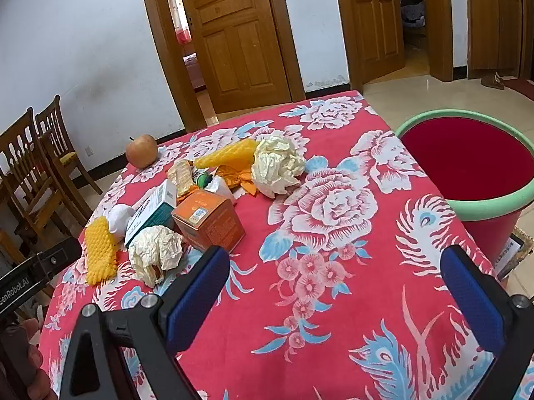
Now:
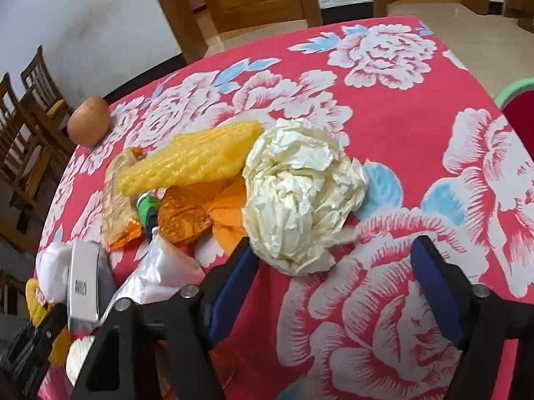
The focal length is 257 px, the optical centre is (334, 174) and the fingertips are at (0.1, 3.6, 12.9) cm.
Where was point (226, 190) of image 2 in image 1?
[249, 166]
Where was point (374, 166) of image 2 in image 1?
[317, 157]
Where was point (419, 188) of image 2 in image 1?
[336, 161]
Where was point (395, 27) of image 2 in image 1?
[341, 98]
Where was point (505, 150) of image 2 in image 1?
[386, 143]
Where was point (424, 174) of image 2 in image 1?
[339, 157]
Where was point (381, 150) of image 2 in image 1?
[321, 151]
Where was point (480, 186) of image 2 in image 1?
[368, 158]
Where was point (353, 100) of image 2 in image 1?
[311, 135]
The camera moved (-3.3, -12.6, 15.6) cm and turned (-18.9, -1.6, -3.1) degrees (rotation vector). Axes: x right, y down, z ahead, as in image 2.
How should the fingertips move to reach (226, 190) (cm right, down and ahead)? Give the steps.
Match in image 1: (249, 166)
Lens distortion: small
Corrected for the turn = (249, 166) rotated by (18.9, 1.6, 3.1) degrees = (254, 73)
Disparity in y = 73 - 190 = -117 px
Pixels from centre = 73 - 174 = -101 px
Depth = (focal length × move down - pixels from centre × move ahead) / disparity = (257 × (-12.6) - (-101) × 15.6) / (-117) = (-3238.2 - (-1575.6)) / (-117) = -1662.6 / (-117) = 14.2 cm
Right of the camera ≈ -6.4 cm
Down from the camera ≈ 1.0 cm
From the fingertips = (right, down, depth) - fingertips = (-6.4, 1.0, 14.2) - (0.1, 3.6, 12.9) = (-6.5, -2.6, 1.3) cm
Would the fingertips close on that exact spot? no
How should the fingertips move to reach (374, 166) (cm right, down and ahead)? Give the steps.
Match in image 1: (317, 157)
Lens distortion: small
Corrected for the turn = (317, 157) rotated by (18.9, 1.6, 3.1) degrees = (327, 66)
Disparity in y = 66 - 166 = -100 px
Pixels from centre = 66 - 174 = -108 px
Depth = (focal length × move down - pixels from centre × move ahead) / disparity = (257 × (-12.6) - (-108) × 15.6) / (-100) = (-3238.2 - (-1684.8)) / (-100) = -1553.4 / (-100) = 15.5 cm
Right of the camera = (x - centre x) × depth / focal length = (374 - 334) × 15.5 / 257 = 2.4 cm
Down from the camera = (y - centre y) × depth / focal length = (166 - 174) × 15.5 / 257 = -0.5 cm
From the fingertips = (right, down, depth) - fingertips = (2.4, -0.5, 15.5) - (0.1, 3.6, 12.9) = (2.3, -4.1, 2.6) cm
Would the fingertips close on that exact spot? no
